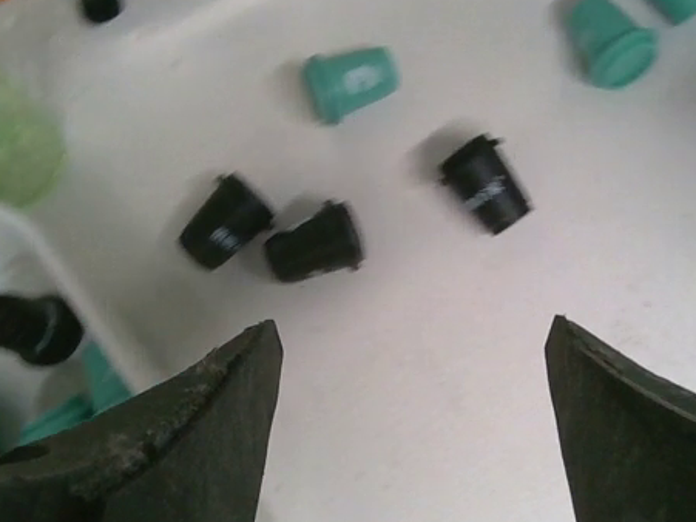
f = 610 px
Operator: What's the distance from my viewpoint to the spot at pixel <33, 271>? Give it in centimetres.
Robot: 31.7 centimetres from the camera.
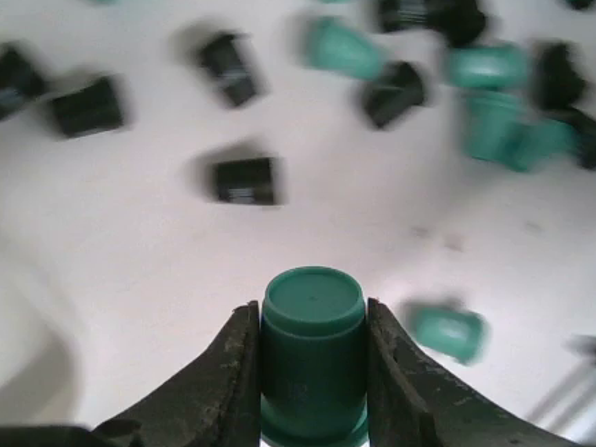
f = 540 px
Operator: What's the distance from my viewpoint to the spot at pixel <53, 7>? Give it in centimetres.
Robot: 32.6 centimetres from the camera.
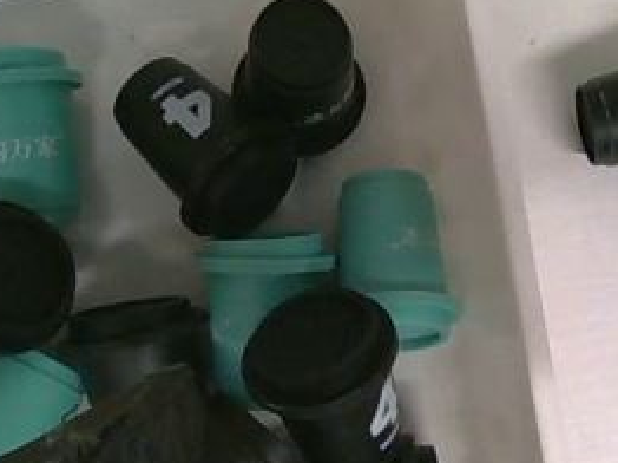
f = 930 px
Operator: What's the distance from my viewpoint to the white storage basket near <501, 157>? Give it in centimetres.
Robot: 20.2 centimetres from the camera.
